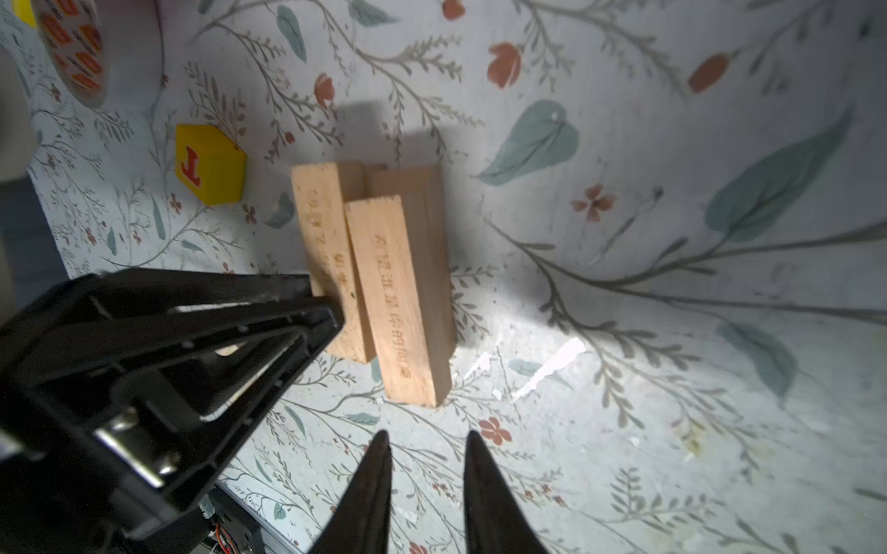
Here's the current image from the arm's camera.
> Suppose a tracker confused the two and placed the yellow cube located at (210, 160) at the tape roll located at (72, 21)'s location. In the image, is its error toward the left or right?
Left
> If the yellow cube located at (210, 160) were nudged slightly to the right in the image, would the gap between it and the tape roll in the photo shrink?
No
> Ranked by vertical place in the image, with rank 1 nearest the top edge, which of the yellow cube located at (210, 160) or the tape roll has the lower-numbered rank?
The tape roll
